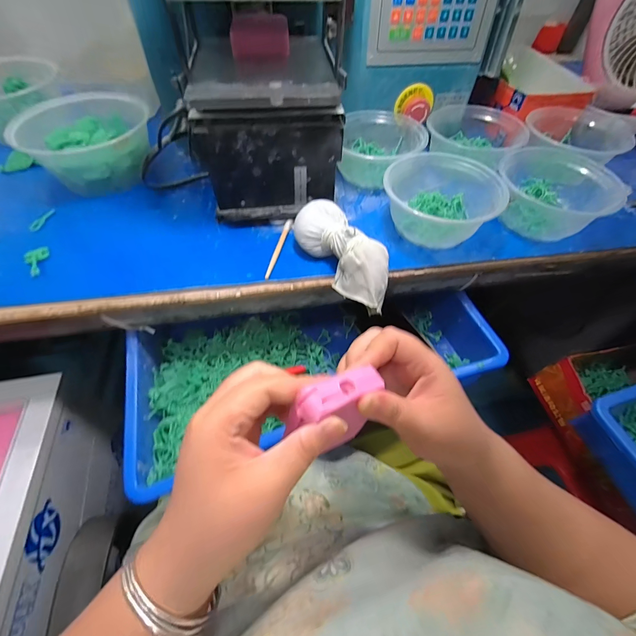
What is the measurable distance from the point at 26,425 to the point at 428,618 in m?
0.501

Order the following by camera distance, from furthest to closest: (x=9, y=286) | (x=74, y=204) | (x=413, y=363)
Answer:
(x=74, y=204) → (x=9, y=286) → (x=413, y=363)

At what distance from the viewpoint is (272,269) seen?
35.8cm

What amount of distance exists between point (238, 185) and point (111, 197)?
8.11 inches

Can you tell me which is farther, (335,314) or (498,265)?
(335,314)

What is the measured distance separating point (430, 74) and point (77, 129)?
0.508 m

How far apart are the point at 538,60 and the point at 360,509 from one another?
800mm

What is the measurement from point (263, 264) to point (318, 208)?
9.0 cm

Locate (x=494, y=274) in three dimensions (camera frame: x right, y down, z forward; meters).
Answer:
(0.225, -0.055, 0.393)

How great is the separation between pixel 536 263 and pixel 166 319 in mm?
455

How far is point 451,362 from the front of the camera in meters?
0.418

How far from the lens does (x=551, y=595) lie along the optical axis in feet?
0.559

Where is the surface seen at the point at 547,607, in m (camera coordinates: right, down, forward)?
(0.123, 0.154, 0.165)

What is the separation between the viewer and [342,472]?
0.343m

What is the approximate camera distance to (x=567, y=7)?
725mm

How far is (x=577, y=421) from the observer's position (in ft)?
1.368

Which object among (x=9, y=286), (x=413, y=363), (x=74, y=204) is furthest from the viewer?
(x=74, y=204)

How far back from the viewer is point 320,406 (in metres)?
0.172

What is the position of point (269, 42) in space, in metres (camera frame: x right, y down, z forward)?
(-0.049, -0.277, 0.309)

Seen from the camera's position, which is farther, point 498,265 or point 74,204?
point 74,204

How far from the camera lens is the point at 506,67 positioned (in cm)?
53.6

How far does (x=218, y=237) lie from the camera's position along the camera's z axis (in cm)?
38.8

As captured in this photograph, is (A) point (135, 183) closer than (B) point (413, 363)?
No
